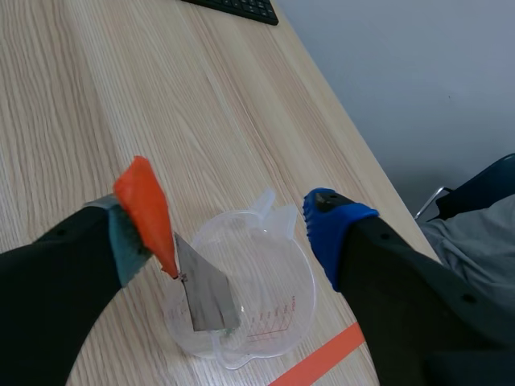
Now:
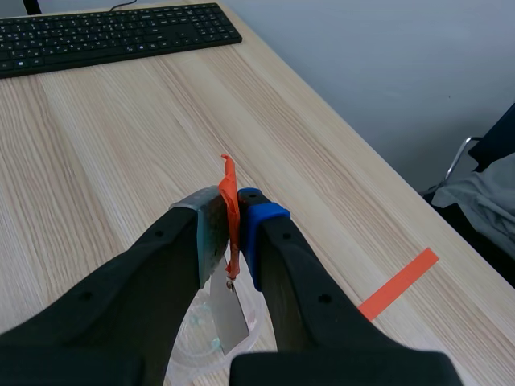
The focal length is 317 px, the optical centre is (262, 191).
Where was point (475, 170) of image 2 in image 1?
[438, 217]
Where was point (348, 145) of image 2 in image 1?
[361, 157]
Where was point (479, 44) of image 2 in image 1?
[474, 106]
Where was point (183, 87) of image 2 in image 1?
[216, 45]
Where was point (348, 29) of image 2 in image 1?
[370, 52]
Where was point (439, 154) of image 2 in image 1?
[407, 196]
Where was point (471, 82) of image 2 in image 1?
[456, 138]
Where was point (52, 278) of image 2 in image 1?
[37, 205]
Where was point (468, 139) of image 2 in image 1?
[441, 188]
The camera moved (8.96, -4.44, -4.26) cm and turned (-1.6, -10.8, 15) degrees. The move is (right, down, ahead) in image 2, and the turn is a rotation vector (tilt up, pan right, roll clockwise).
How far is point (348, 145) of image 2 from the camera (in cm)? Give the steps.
Match in image 1: (361, 157)
Lens distortion: small
Without the rotation = (361, 157) rotated by (1.6, 10.8, -15) degrees = (417, 110)
Parallax in x = 417 - 348 = 69 px
Pixels from centre = 417 - 262 = 155 px
Depth = (focal length * move right - pixels from centre * move ahead) / parallax = (317 * 8.96 - 155 * (-4.26)) / 69 = (2840.32 - (-660.3)) / 69 = 3500.62 / 69 = 50.7 cm
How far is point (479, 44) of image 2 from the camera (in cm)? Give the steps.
Match in image 1: (474, 106)
Lens distortion: small
Without the rotation = (474, 106) rotated by (1.6, 10.8, -15) degrees = (539, 13)
Parallax in x = 539 - 479 = 60 px
Pixels from centre = 539 - 262 = 277 px
Depth = (focal length * move right - pixels from centre * move ahead) / parallax = (317 * 8.96 - 277 * (-4.26)) / 60 = (2840.32 - (-1180.02)) / 60 = 4020.34 / 60 = 67.0 cm
